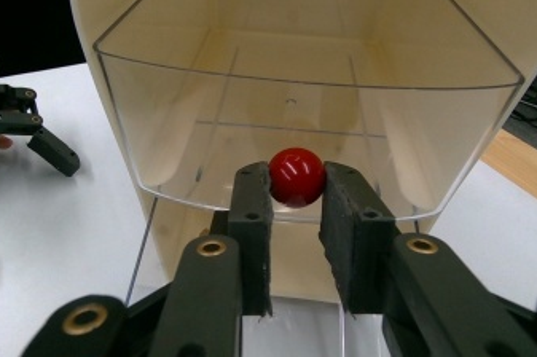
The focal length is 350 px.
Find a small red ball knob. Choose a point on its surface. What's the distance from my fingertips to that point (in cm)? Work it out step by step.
Where the fingertips would meet: pixel (292, 185), depth: about 11.2 cm
Small red ball knob: pixel (298, 176), depth: about 10.2 cm
Forward = object depth - fingertip depth = 10.2 - 11.2 = -1.0 cm
Right of the fingertips: about 0.1 cm
Down from the fingertips: about -0.3 cm
Straight-line distance = sqrt(forward^2 + right^2 + down^2) = sqrt((-1.0)^2 + 0.1^2 + (-0.3)^2) = 1.0 cm
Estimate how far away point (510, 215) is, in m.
0.271
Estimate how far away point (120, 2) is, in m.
0.119
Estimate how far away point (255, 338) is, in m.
0.198
